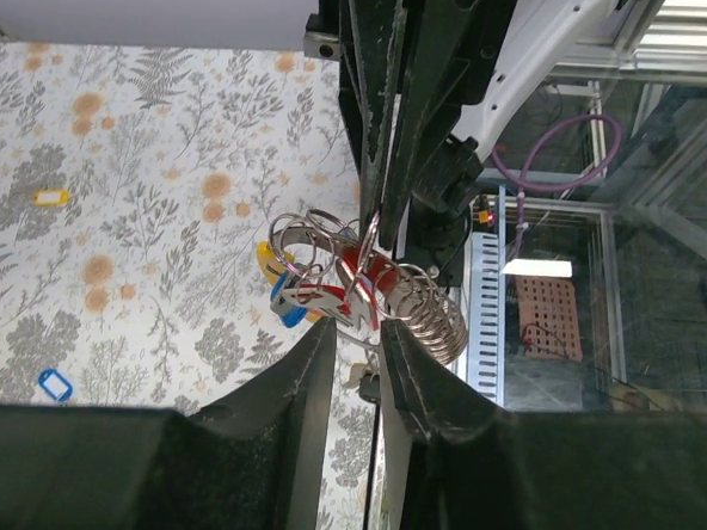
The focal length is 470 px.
Find the depth of the point at (161, 22). Answer: Approx. 0.747 m.
Tell me which of the point at (128, 376) and the point at (151, 62) sits nearer to the lens. Answer: The point at (128, 376).
How far are the point at (161, 22) and the point at (81, 80) from each other? Answer: Approx. 0.155 m.
How much distance separates the camera from the point at (81, 80)? Answer: Approx. 0.723 m.
For this image, determine the depth of the point at (117, 254). Answer: Approx. 0.596 m.
Which is the far one, the point at (268, 154) or the point at (471, 345)? Answer: The point at (268, 154).
